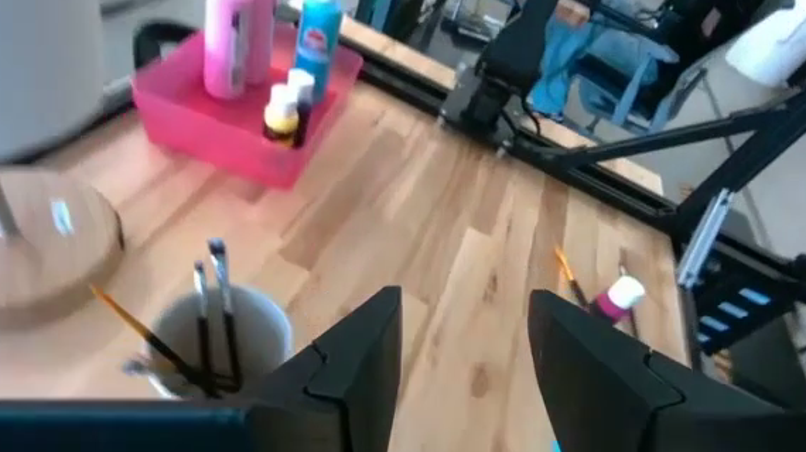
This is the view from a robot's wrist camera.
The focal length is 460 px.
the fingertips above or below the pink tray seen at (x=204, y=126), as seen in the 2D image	below
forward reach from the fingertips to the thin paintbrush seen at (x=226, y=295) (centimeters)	16.8
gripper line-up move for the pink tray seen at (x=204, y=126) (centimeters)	left: 23.4 / up: 0.2
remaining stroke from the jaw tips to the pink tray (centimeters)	37.6
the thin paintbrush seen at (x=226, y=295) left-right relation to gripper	left
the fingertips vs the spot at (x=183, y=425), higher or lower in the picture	higher
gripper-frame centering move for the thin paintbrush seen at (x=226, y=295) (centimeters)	left: 13.8 / down: 8.3
